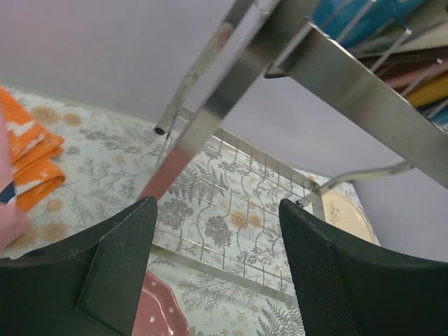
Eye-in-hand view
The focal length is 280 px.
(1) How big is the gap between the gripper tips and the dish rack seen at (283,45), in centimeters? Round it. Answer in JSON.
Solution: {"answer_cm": 10}
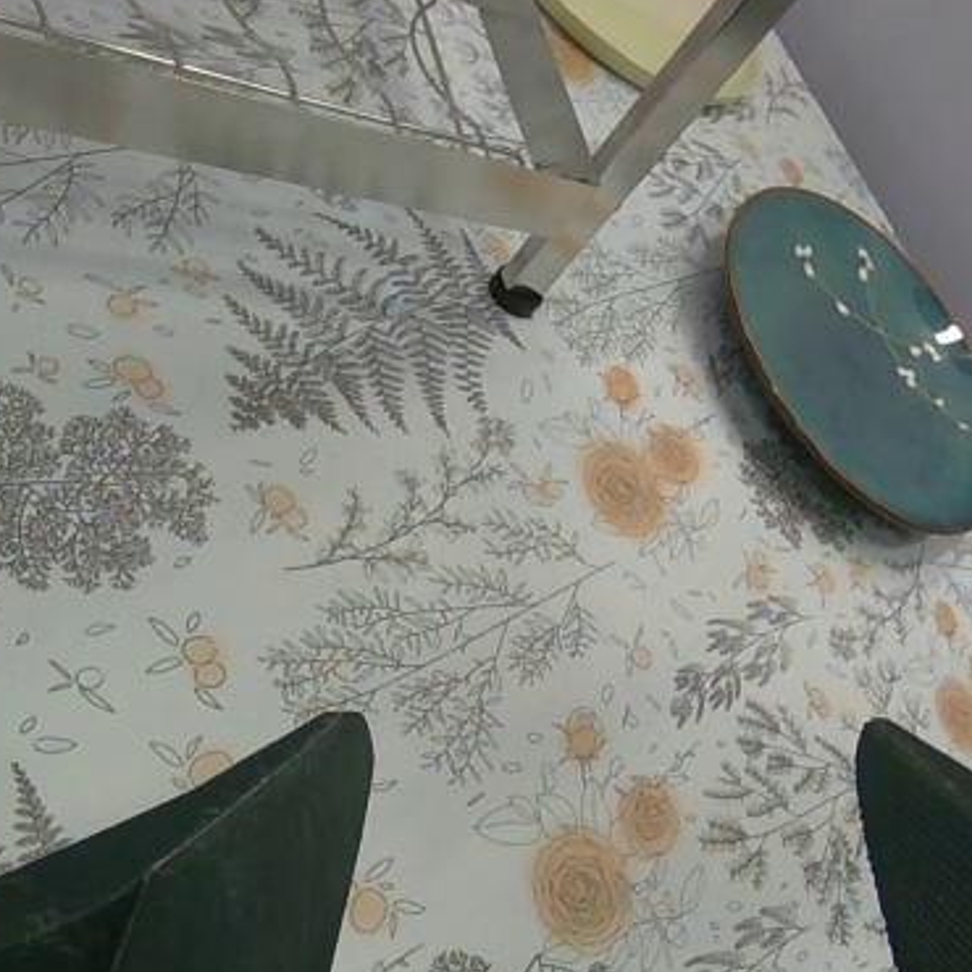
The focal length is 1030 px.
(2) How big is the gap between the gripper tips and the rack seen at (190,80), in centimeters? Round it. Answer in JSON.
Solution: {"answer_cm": 25}
